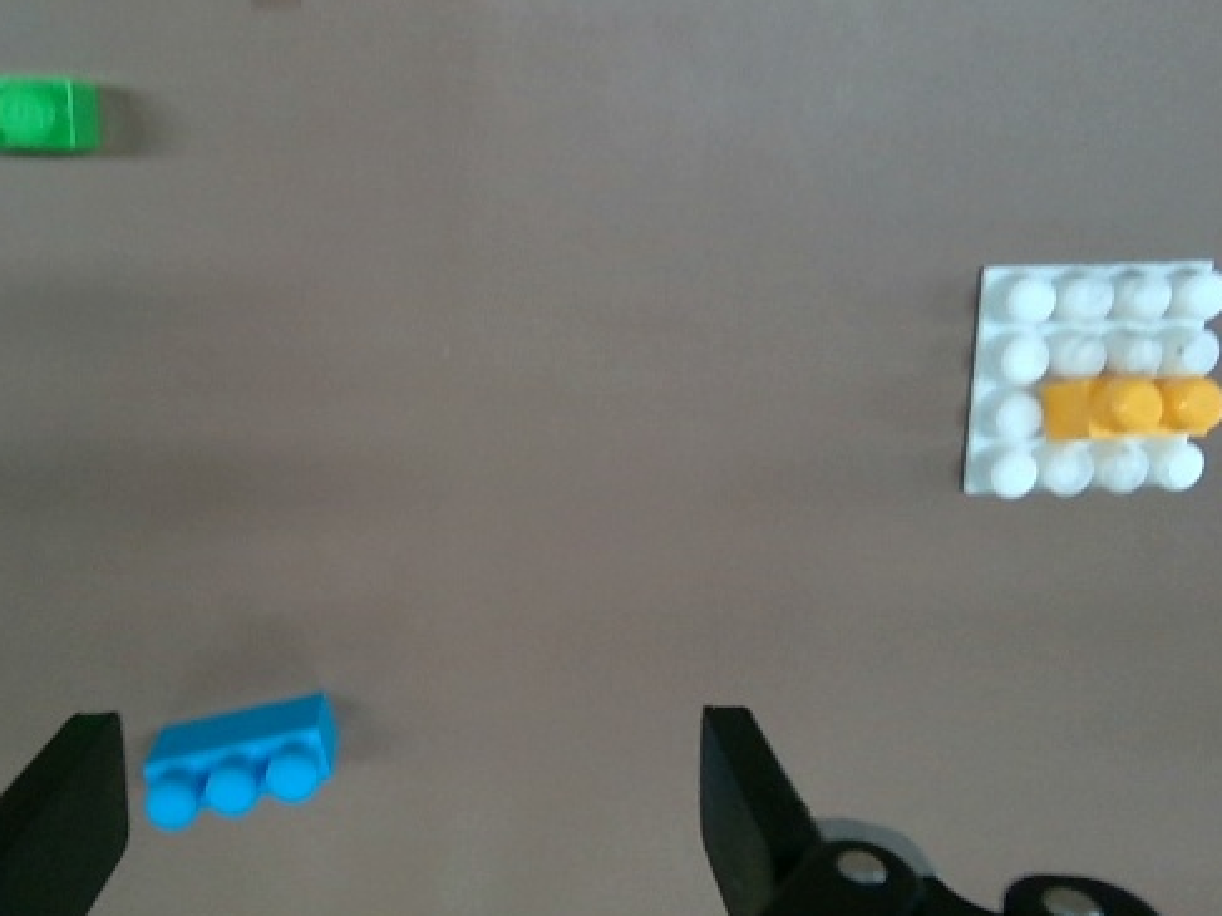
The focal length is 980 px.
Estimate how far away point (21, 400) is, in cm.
49.7
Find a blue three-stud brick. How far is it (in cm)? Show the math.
Location: (239, 759)
Endpoints: (147, 784), (337, 740)
Size in the image = √((337 − 147)² + (784 − 740)²) = 195 px
Actual size ≈ 9.9 cm
Depth = focal length × actual size / size in the image = 980 × 9.9 / 195 = 49.8 cm
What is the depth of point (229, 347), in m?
0.499
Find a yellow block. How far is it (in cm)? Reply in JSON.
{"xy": [1135, 407], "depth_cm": 46.9}
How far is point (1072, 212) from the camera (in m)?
0.514
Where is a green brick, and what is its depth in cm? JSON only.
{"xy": [13, 116], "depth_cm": 41.7}
